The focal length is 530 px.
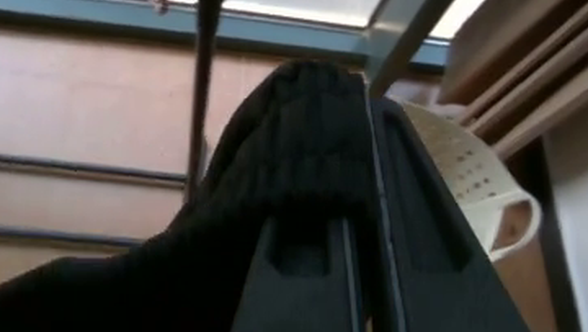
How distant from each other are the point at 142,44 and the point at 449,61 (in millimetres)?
815

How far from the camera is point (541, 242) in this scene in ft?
4.674

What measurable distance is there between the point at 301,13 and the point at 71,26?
59.9 cm

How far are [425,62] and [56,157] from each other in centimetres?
100.8

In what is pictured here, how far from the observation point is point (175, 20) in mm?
1358

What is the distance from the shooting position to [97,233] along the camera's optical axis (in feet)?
3.821

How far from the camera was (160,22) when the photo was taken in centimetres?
134.6

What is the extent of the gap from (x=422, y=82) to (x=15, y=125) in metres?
1.093

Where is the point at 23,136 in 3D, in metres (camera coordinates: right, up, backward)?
(-0.617, 0.068, -1.209)

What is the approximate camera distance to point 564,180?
1.351 meters

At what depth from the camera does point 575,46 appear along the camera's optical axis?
1.010 m

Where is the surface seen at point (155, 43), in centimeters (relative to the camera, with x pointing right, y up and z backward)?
(-36.4, 32.4, -137.9)

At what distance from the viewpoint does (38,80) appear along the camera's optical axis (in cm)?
126.9

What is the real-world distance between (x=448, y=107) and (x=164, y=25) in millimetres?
819

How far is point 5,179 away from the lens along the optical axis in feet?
3.826

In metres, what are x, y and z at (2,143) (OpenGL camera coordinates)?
(-0.656, 0.053, -1.193)

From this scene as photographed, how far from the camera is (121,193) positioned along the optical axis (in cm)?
121.0

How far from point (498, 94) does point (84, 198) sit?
99.1cm
